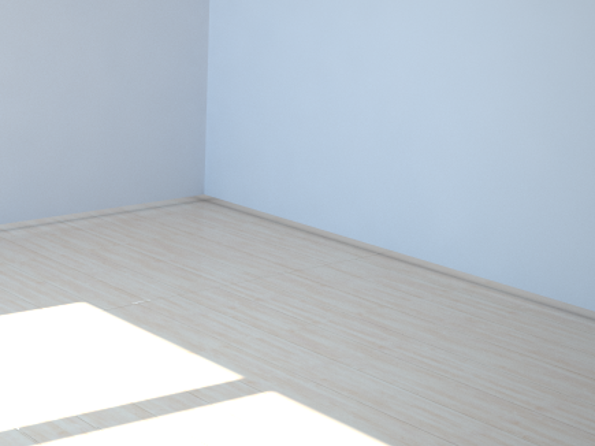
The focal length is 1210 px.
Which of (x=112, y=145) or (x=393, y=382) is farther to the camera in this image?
(x=112, y=145)

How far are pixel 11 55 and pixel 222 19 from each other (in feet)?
4.90

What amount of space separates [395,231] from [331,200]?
52cm

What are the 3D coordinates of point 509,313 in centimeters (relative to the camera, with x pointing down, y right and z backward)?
(44, 102, -607)

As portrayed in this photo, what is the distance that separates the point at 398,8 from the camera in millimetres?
6687

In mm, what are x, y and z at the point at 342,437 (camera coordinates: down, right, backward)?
(782, 160, -4512)

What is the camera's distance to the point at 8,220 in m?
7.15

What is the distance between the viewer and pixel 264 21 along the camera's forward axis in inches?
295

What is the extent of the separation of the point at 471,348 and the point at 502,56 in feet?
5.15

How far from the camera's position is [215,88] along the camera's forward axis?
312 inches

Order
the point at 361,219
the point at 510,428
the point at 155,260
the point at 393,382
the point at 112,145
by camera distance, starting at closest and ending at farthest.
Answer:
the point at 510,428 < the point at 393,382 < the point at 155,260 < the point at 361,219 < the point at 112,145

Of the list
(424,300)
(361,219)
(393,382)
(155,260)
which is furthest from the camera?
(361,219)

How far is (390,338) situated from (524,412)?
2.98ft

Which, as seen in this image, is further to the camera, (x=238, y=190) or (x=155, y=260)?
(x=238, y=190)

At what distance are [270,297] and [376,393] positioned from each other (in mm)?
1290

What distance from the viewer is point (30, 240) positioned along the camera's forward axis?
6961 millimetres

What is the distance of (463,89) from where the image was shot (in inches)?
254

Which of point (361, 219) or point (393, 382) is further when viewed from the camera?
point (361, 219)

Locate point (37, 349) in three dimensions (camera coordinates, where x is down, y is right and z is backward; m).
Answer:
(0.55, -1.13, -5.20)

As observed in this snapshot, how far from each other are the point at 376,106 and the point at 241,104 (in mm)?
1175

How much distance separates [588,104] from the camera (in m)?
5.91

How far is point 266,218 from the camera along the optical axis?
7.73m

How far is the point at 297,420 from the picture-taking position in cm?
463
